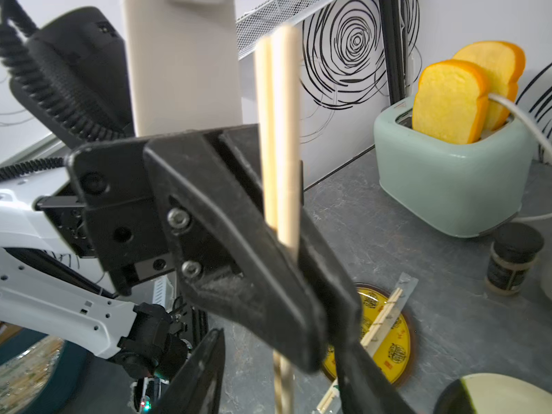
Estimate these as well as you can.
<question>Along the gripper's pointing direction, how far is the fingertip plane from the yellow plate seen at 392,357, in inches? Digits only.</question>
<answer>5.4</answer>
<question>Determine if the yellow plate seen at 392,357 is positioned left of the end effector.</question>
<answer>No</answer>
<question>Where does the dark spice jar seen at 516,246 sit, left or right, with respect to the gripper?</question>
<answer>right</answer>
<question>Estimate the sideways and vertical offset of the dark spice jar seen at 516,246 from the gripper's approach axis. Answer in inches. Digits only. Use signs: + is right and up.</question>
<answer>[10.4, -2.6]</answer>
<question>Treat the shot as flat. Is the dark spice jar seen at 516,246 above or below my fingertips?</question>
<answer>Above</answer>
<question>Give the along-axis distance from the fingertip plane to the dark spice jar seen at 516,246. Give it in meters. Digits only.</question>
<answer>0.152</answer>
